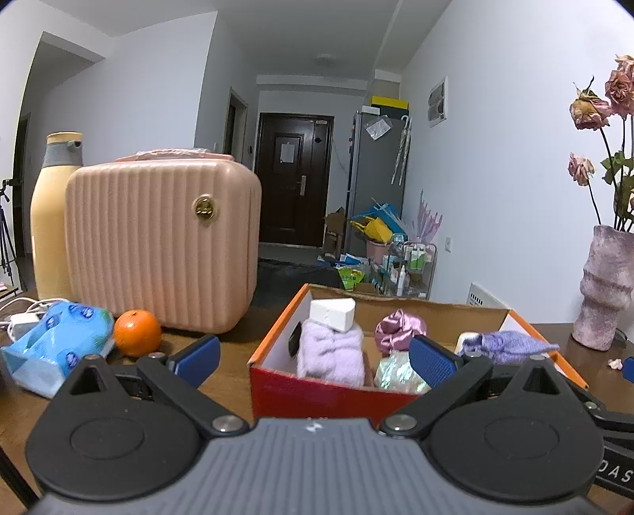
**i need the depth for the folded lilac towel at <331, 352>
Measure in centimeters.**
Approximately 24.4 centimeters.

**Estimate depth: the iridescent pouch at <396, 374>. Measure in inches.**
Roughly 10.3 inches.

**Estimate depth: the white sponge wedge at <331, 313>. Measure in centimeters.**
Around 26.9 centimeters.

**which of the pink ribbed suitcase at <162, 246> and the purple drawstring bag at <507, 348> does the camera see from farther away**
The more distant is the pink ribbed suitcase.

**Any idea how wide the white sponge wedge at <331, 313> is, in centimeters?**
roughly 2.9 centimeters

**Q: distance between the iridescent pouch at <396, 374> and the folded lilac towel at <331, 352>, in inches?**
Around 2.9 inches.

